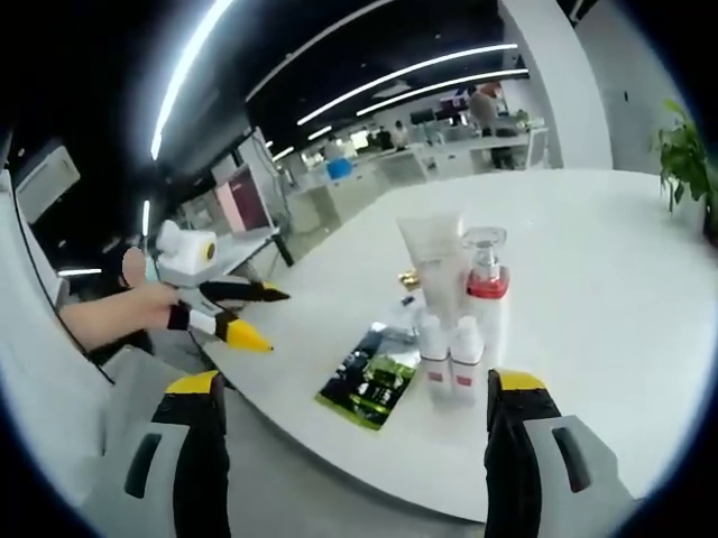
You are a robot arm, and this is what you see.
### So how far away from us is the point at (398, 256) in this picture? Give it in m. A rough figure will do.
roughly 0.57 m

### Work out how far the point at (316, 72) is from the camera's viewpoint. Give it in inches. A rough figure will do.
roughly 115 in

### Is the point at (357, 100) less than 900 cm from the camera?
yes

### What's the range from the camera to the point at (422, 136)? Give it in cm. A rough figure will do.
roughly 398 cm

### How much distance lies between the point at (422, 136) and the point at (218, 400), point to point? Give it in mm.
roughly 4923 mm

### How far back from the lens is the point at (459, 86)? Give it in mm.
roughly 3125 mm

